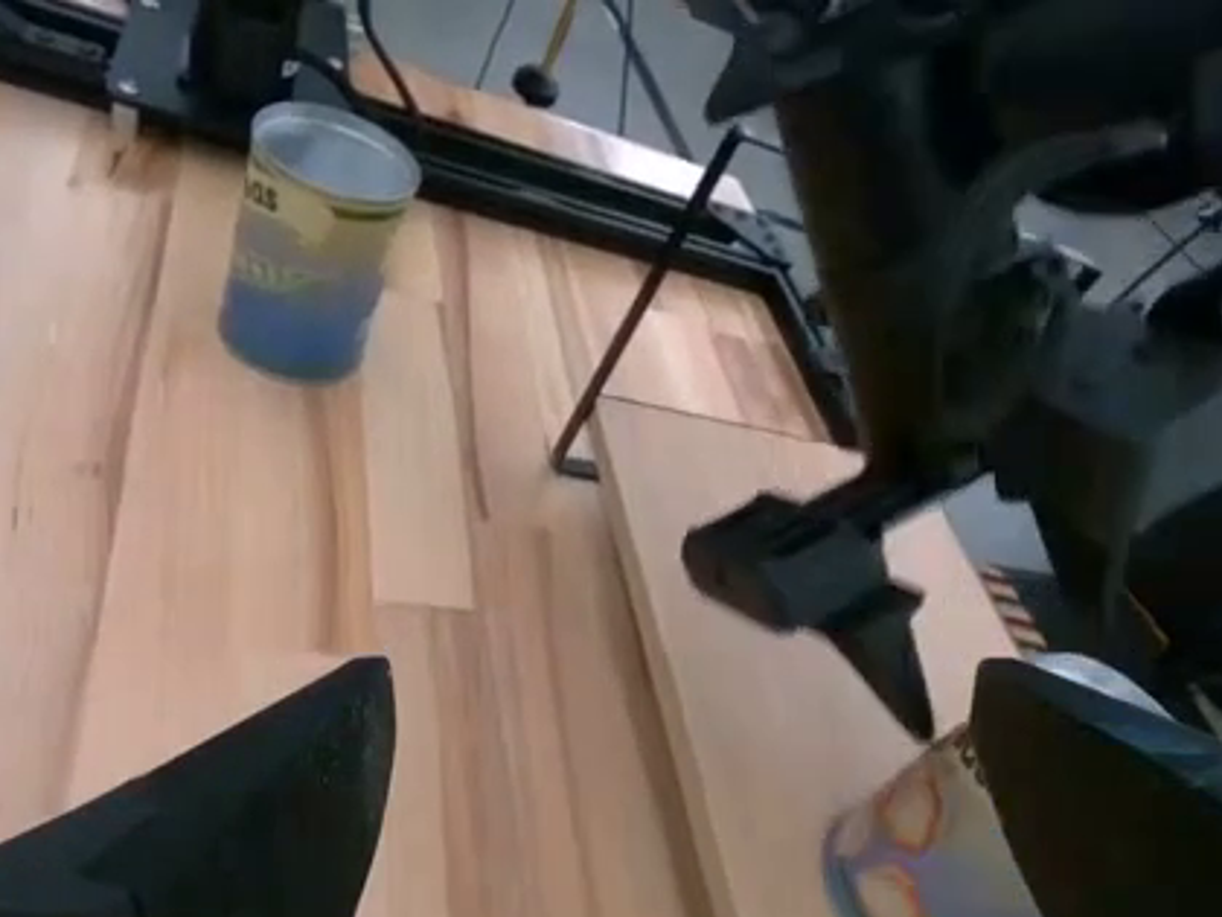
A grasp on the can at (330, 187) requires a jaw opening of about 0.060 m.
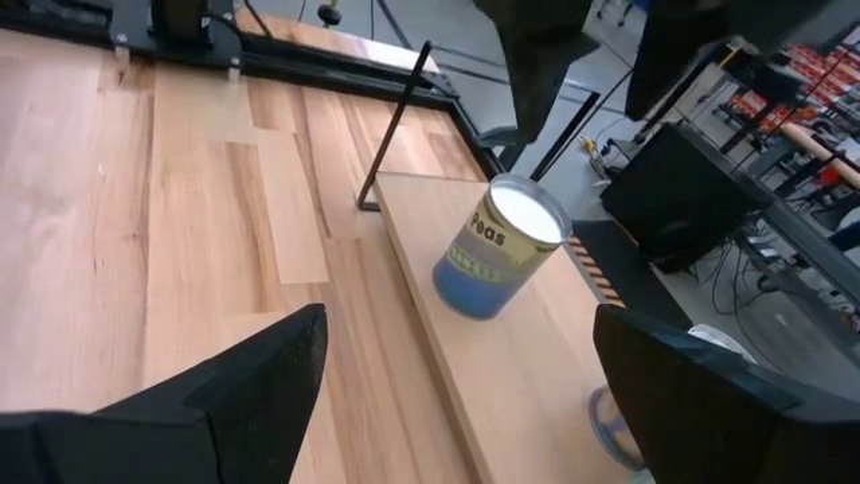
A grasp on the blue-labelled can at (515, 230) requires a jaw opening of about 0.060 m.
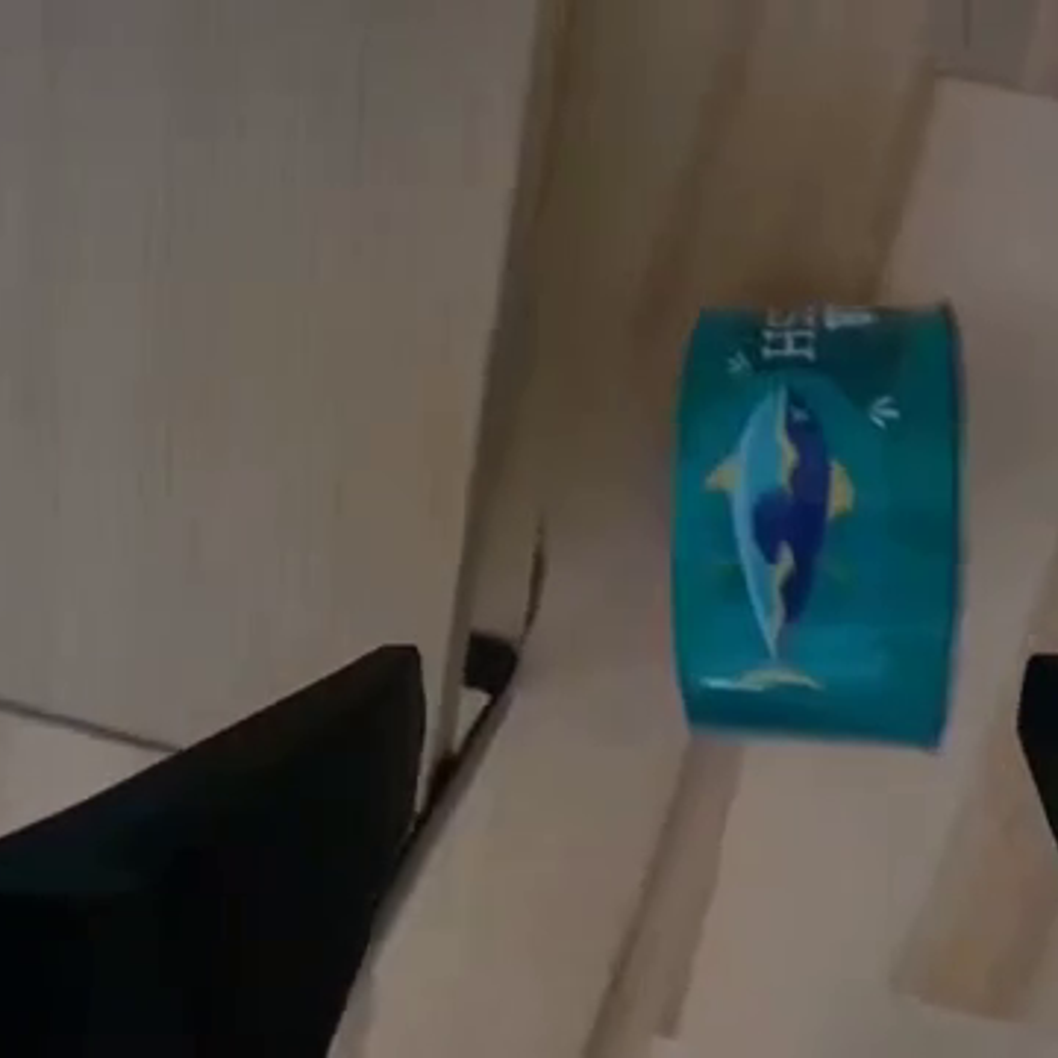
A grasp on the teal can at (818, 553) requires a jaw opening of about 0.033 m.
